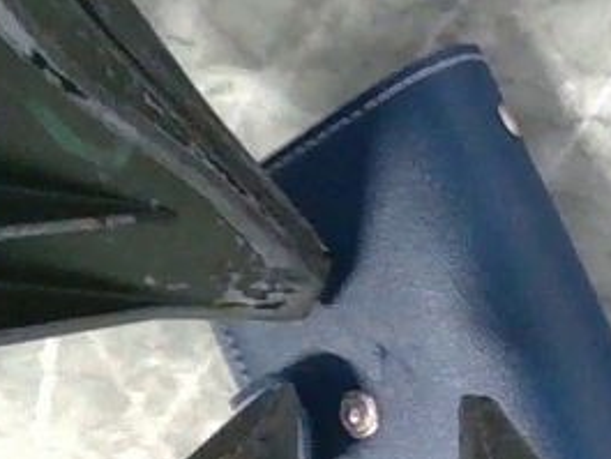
I'm trying to figure out how much farther back the spot at pixel (197,365) is than the spot at pixel (420,155). Any idea?
A: 6.7 cm
B: 4.0 cm
A
How far does the camera sit from the spot at pixel (280,84)?
A: 34.5 cm
B: 22.1 cm
C: 14.1 cm
B
The spot at pixel (413,118) is how far from the camera?
A: 18.0 cm
B: 8.7 cm
A
Estimate, in the real 3D scene, the distance from the spot at pixel (197,365) to the spot at pixel (381,38).
A: 25.4 cm
B: 5.6 cm
C: 9.3 cm
D: 15.4 cm
C
